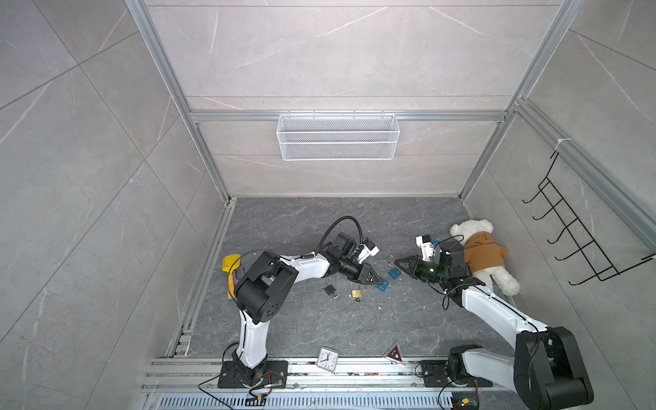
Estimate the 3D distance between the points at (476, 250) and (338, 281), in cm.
54.7
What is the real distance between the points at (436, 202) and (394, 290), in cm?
53.1
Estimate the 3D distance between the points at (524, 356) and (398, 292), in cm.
50.3
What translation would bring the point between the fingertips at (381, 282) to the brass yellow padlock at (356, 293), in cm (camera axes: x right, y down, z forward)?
-7.8, 5.7, 6.3
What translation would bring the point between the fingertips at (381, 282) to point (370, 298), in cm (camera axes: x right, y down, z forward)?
-2.9, 7.2, 5.9
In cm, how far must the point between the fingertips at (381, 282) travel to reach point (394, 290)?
11.5
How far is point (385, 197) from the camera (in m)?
1.23
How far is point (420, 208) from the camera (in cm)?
118.9
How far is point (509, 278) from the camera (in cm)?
91.3
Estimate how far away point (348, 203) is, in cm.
120.9
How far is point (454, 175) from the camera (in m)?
1.19
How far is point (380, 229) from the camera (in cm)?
110.5
